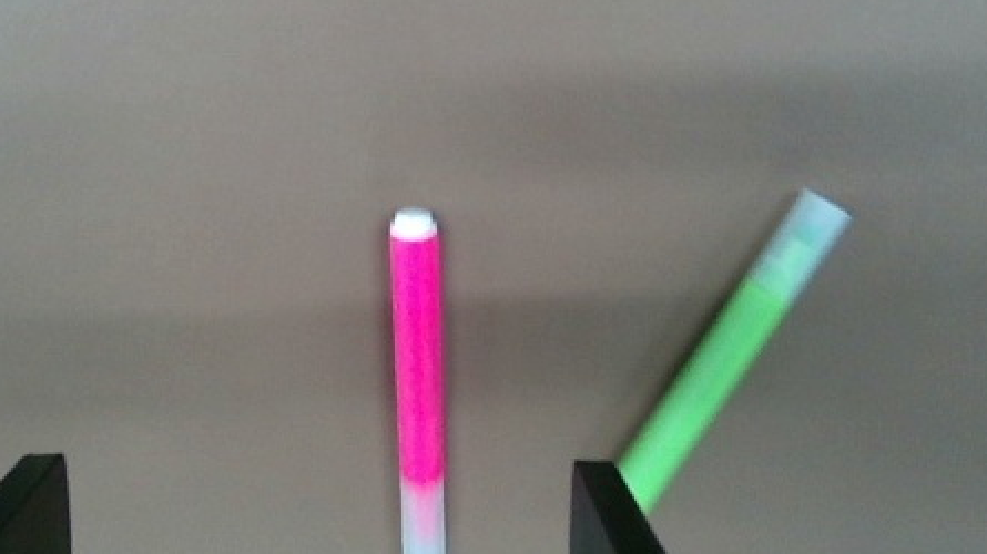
If the arm must approach the magenta-pink pen at <413, 227> from the side without crossing over the green pen at <812, 222> in the image, should it come from the right or left?
Answer:
left
If this photo were mirrored by mistake, on which side of the green pen at <812, 222> would the magenta-pink pen at <413, 227> appear, left or right?
Answer:
right
